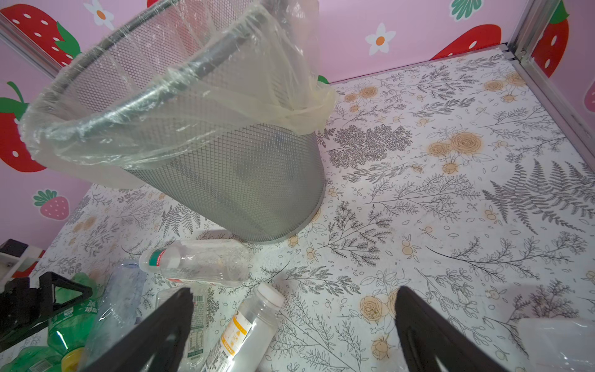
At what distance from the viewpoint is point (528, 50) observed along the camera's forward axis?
0.435 m

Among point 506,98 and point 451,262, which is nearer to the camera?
point 451,262

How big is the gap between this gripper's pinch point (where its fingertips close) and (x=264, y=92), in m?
0.137

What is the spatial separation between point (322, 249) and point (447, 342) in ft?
0.899

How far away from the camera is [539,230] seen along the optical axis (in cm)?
26.1

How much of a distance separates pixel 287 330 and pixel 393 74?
534mm

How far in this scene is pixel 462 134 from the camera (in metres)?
0.359

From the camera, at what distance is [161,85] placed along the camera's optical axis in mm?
123

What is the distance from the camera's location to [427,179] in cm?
33.7

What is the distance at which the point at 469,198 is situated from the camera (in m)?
0.304

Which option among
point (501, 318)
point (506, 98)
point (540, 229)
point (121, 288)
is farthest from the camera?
point (121, 288)

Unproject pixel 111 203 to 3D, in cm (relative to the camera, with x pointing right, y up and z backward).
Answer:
(-51.2, -5.4, -58.5)

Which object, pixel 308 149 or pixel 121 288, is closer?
pixel 308 149

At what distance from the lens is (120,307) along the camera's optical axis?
0.398m

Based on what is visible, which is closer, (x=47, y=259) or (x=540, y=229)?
(x=540, y=229)

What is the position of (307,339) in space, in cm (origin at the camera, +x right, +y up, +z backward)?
(1.8, -19.6, -27.9)

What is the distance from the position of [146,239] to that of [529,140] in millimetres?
732

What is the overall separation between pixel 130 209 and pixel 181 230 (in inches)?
7.97

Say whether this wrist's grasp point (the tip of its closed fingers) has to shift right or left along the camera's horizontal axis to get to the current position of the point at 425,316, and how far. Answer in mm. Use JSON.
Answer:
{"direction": "right", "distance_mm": 47}

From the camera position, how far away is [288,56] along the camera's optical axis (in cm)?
15.8

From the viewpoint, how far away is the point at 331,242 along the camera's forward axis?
0.335m

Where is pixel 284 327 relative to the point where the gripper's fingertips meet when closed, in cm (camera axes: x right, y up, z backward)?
(-1.5, -14.1, -20.0)

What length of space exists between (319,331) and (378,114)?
1.272 ft

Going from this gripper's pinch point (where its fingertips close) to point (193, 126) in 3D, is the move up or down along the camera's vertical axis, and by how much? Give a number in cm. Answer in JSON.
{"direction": "up", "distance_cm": 8.8}

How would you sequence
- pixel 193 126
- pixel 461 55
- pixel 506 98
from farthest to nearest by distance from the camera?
1. pixel 461 55
2. pixel 506 98
3. pixel 193 126

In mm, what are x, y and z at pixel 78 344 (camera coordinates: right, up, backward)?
(-366, -257, -353)

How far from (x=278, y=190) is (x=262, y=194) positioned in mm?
23
